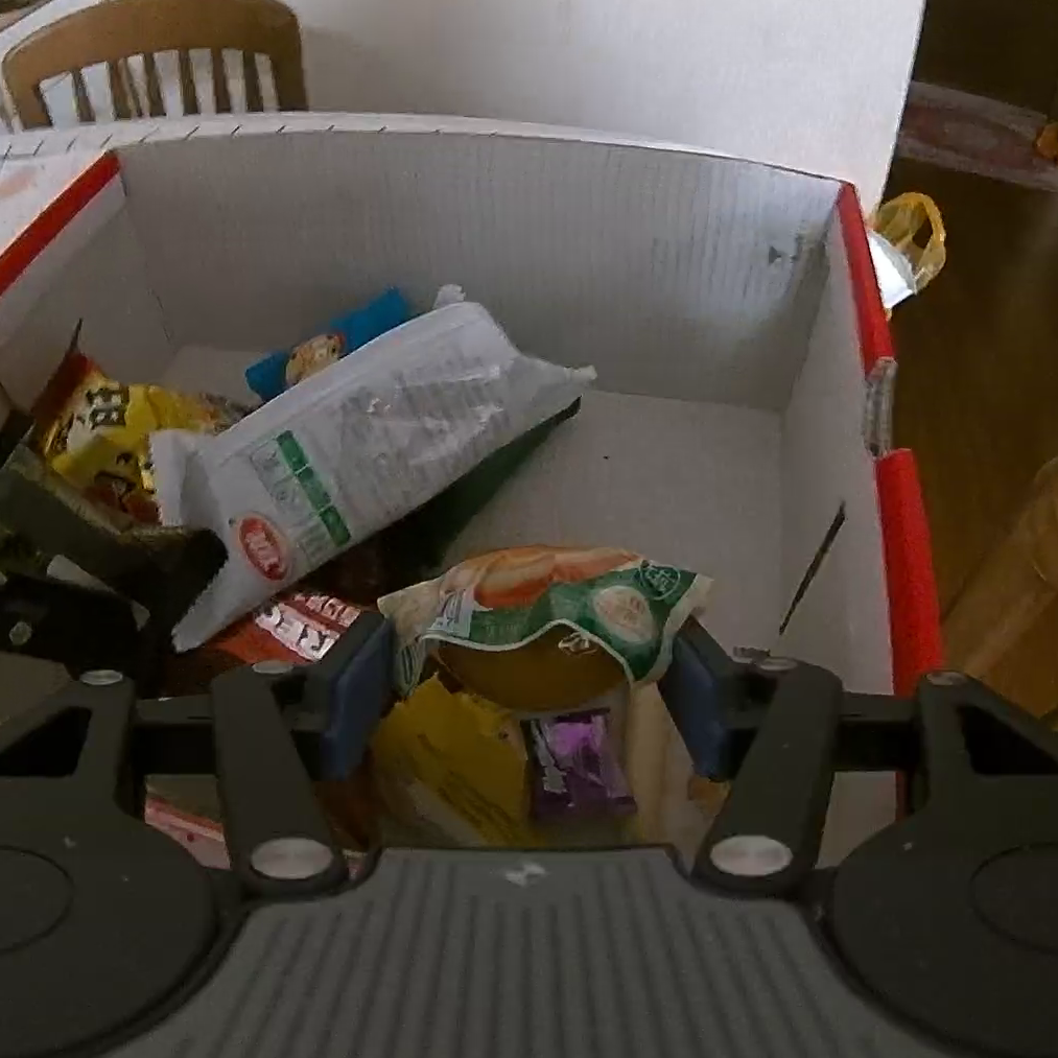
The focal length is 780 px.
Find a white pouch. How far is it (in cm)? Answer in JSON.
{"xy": [365, 440], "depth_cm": 19.8}
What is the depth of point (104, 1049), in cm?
3.2
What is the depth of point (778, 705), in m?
0.085
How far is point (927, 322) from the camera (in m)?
1.477
